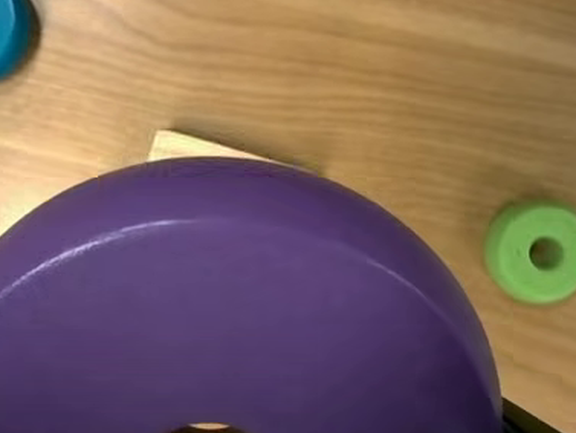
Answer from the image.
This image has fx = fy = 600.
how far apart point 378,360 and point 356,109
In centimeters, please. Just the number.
26.8
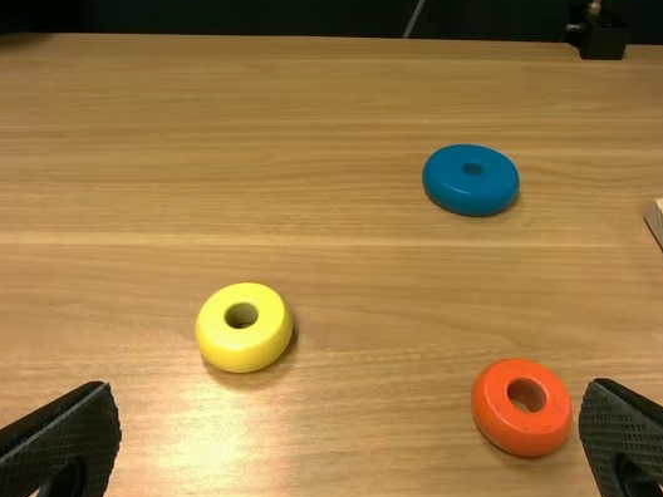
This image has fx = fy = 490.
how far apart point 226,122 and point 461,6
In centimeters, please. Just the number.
34.6
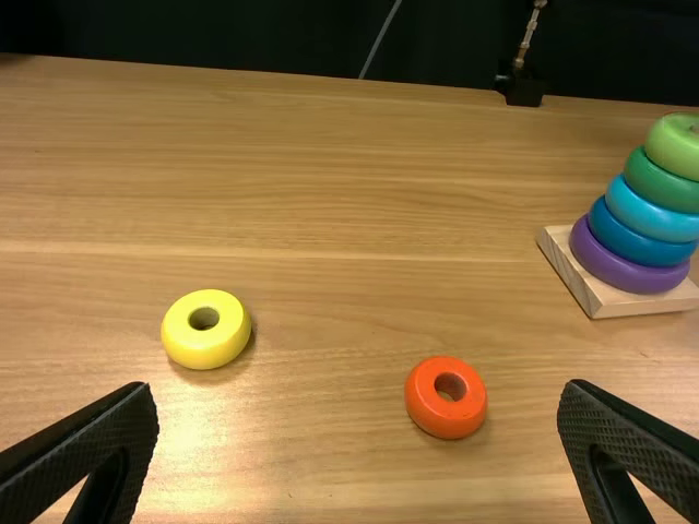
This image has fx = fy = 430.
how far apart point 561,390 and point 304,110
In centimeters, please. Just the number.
38.5
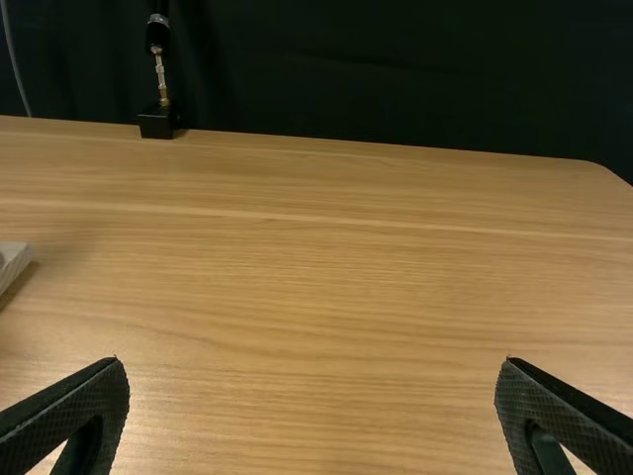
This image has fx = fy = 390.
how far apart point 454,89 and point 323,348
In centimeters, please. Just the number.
56.0
